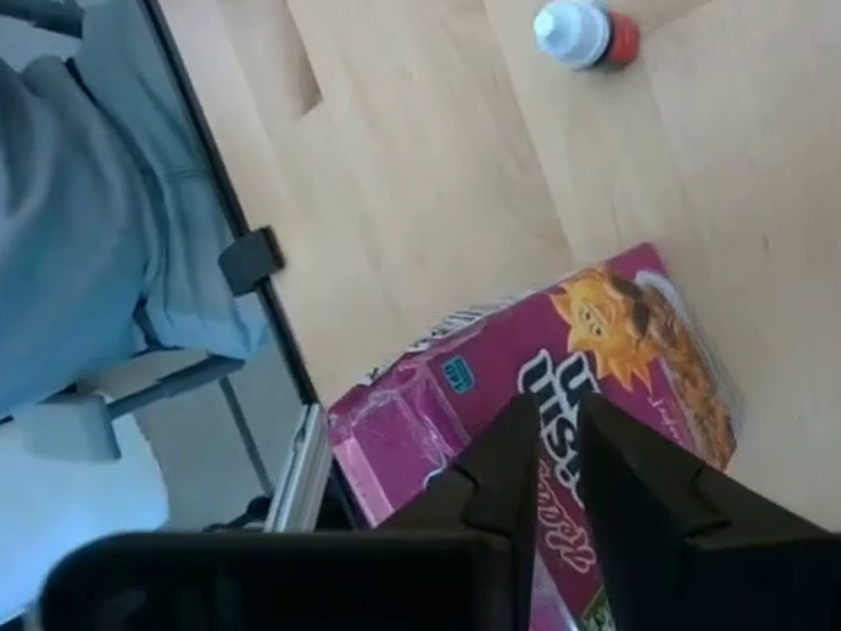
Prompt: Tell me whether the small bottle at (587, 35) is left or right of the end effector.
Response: right

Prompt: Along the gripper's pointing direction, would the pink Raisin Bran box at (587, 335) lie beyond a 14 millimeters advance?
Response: yes

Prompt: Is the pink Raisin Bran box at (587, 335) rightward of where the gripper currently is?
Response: yes

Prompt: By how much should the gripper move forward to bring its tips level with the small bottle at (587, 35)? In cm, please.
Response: 7.3 centimeters

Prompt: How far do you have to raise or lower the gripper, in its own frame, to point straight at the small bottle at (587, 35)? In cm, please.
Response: 7.3 centimeters up

